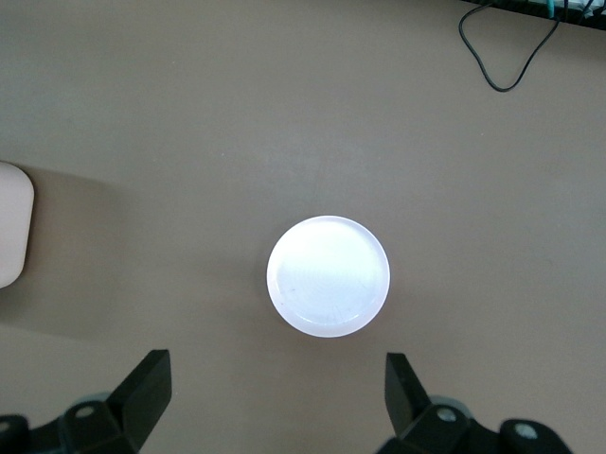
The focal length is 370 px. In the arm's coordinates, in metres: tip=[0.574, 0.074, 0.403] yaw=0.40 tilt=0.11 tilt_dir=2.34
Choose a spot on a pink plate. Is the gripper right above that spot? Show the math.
Pink plate: at (329, 274)
Spot straight below the gripper: (306, 262)
Gap right in the image ≈ 0.034 m
Gap up in the image ≈ -0.019 m
Image right, in the arm's axes = (cos(yaw), sin(yaw)) = (cos(0.40), sin(0.40)) = (0.921, 0.389)
Image up, in the arm's axes = (-sin(yaw), cos(yaw)) = (-0.389, 0.921)
Move = gap right · image right + gap up · image up = 0.034 · (0.921, 0.389) + (-0.019) · (-0.389, 0.921) = (0.039, -0.004) m
New position = tip + move = (0.574, 0.074) + (0.039, -0.004) = (0.613, 0.070) m
Distance to move = √(0.039² + (-0.004)²) = 0.039 m
Lined up (within 0.02 m)? 0.039 ≥ 0.02, so no
